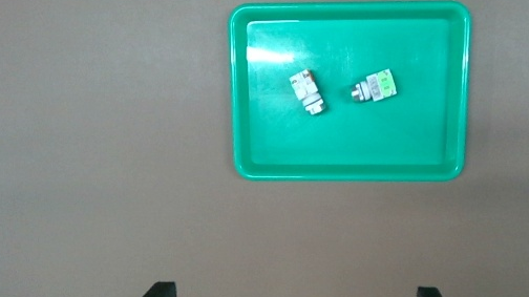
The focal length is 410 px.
The true width of the green tray is 33.3 cm.
The green tray sits 61.1 cm from the camera.
